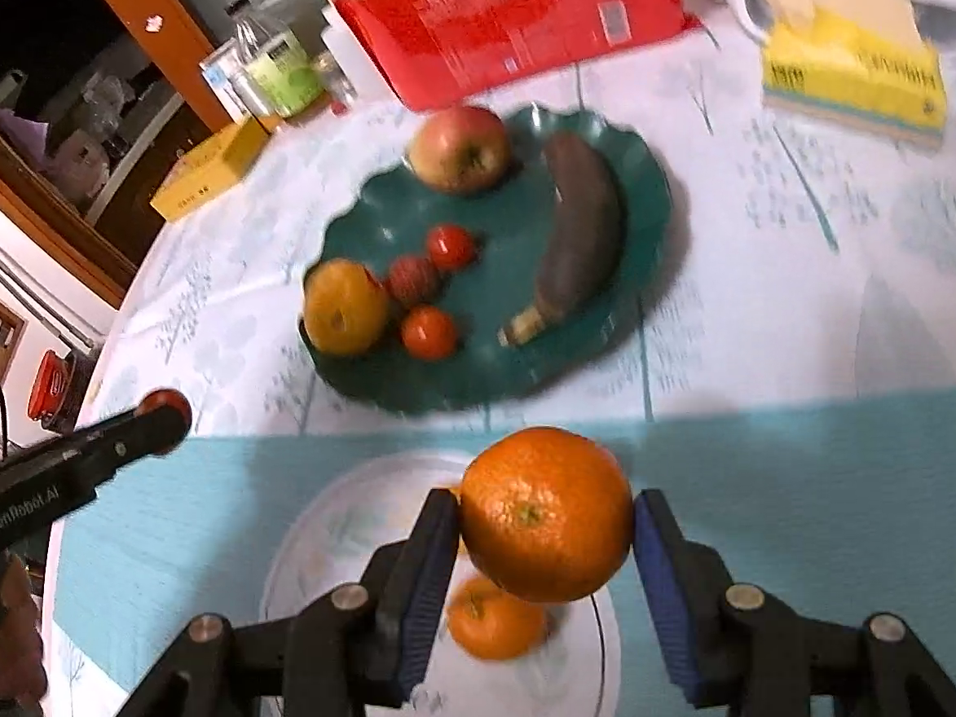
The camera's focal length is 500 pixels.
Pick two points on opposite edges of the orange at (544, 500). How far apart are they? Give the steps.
Real size ≈ 4.5 cm
Edge pixels: (532, 428), (563, 603)
Size in the image = √((563 - 532)² + (603 - 428)²) = 178 px
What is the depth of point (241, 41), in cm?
41.8
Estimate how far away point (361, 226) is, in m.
0.339
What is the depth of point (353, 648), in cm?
6.8
